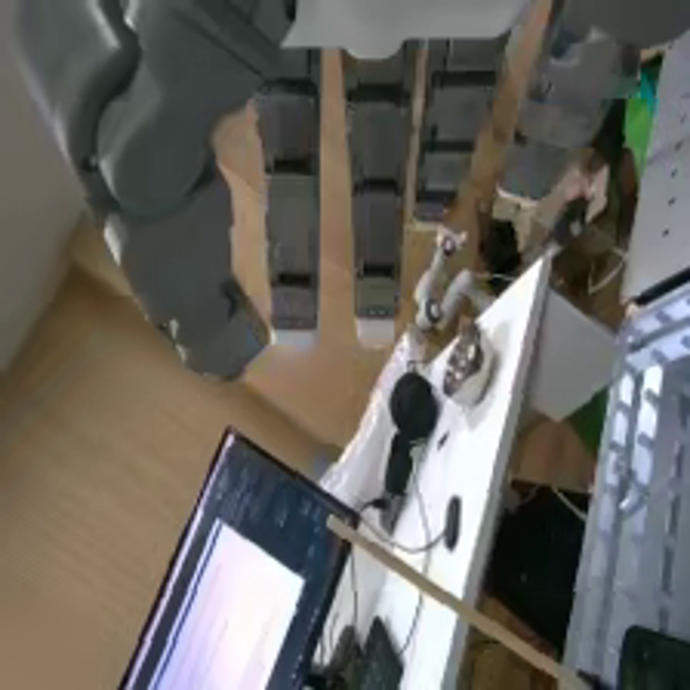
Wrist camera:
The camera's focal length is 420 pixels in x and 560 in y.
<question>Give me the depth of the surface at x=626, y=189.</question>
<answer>1869mm, roughly.</answer>
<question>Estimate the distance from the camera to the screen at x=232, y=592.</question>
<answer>Somewhere near 853mm.</answer>
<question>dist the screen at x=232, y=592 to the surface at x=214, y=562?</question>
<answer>It comes to 61mm.</answer>
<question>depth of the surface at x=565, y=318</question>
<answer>Close to 688mm.</answer>
